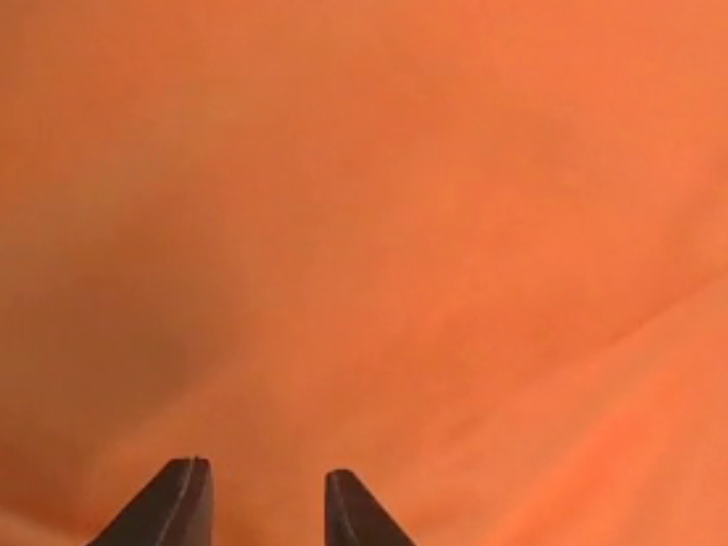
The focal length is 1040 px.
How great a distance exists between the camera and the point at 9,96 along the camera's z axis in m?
0.145

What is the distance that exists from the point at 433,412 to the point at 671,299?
1.86 inches

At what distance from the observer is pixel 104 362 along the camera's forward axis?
0.172 metres

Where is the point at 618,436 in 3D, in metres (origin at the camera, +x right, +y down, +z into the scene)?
(0.049, 0.032, 0.205)

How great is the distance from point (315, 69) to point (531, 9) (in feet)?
0.107

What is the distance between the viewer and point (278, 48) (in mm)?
150

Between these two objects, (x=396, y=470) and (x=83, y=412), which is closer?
(x=83, y=412)

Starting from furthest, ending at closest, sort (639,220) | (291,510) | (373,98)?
(291,510) → (639,220) → (373,98)

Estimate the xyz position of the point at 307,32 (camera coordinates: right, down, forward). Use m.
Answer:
(-0.008, -0.034, 0.150)

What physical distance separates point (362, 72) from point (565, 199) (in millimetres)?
41

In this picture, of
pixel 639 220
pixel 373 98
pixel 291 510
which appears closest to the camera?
pixel 373 98

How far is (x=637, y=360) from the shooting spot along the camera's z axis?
0.198 m

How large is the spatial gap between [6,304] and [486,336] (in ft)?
0.272

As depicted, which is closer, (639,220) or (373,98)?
(373,98)

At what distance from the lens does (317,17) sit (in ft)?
0.490

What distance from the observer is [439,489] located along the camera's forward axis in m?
0.201

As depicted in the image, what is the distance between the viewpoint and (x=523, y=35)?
158mm

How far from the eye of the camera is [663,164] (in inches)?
6.82

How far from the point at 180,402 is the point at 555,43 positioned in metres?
0.086

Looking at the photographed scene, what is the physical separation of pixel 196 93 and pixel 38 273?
0.124ft

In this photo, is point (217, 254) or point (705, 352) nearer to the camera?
point (217, 254)

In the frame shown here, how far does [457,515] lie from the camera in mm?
204

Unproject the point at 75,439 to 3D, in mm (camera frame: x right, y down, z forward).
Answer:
(-51, 29, 178)
